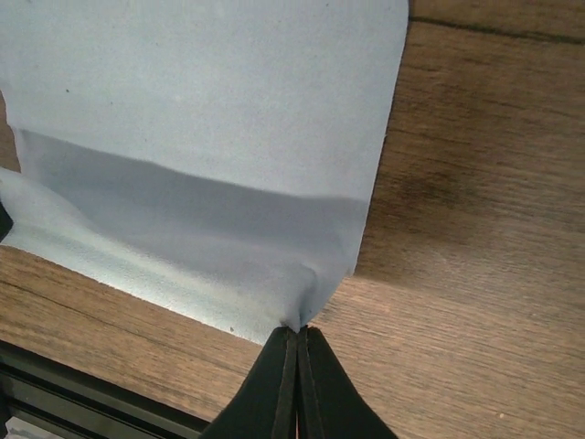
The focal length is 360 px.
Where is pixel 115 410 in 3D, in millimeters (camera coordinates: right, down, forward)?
(-95, 103, 191)

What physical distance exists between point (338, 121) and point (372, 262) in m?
0.045

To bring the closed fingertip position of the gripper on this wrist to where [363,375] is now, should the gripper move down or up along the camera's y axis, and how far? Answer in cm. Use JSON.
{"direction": "down", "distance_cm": 2.4}

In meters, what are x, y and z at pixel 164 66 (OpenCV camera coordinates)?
(-0.038, -0.046, 0.106)

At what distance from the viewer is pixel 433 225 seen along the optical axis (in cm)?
10.2

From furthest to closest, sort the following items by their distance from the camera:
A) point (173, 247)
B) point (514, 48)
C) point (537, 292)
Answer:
point (173, 247)
point (537, 292)
point (514, 48)

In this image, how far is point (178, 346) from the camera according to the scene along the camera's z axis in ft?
0.510

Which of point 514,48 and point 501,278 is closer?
point 514,48

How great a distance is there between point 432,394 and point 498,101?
0.100 m

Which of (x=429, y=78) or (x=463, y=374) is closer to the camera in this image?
(x=429, y=78)

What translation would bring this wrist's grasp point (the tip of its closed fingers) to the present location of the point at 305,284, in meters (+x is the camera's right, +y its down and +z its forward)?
(0.003, -0.013, 0.021)

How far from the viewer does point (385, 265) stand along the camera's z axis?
11.2 centimetres

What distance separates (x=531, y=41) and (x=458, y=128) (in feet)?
0.076

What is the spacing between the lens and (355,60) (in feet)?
0.299

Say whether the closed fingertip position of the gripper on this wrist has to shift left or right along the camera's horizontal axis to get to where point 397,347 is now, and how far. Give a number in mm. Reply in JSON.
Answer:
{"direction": "right", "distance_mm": 35}

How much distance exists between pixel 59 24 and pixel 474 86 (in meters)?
0.123

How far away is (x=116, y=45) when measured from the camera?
108 millimetres

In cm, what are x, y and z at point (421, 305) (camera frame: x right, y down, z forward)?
(4.2, 2.7, 11.4)

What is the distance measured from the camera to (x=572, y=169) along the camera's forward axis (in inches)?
3.43

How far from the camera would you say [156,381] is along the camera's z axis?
0.560ft

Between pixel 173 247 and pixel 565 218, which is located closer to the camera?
pixel 565 218

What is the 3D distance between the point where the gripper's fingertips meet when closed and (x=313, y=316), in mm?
25

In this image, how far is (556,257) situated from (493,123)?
0.041m

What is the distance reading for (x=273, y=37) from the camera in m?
0.094

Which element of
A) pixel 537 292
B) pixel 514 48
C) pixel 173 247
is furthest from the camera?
pixel 173 247

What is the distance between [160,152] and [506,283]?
11.5cm

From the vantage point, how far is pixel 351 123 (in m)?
0.097
